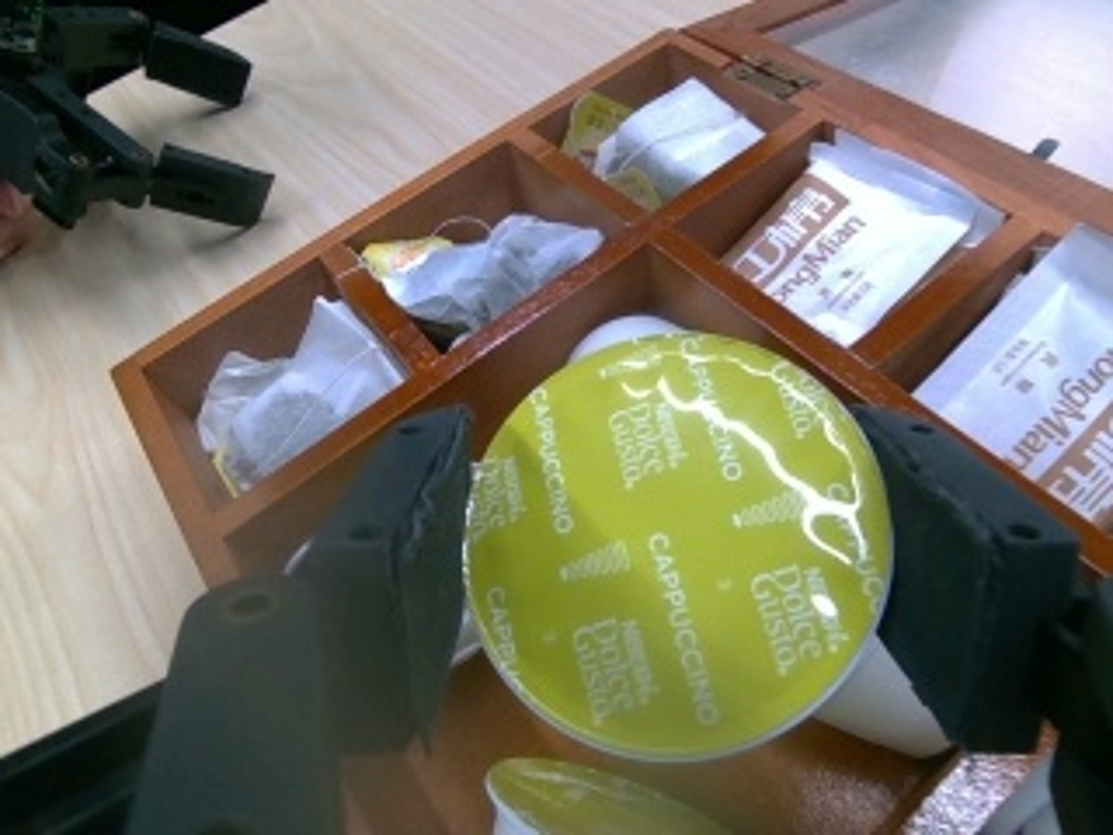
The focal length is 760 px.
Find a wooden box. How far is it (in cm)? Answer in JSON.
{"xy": [815, 784], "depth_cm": 15.9}
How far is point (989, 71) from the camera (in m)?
0.274
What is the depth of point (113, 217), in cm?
32.2
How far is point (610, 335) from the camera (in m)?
0.185
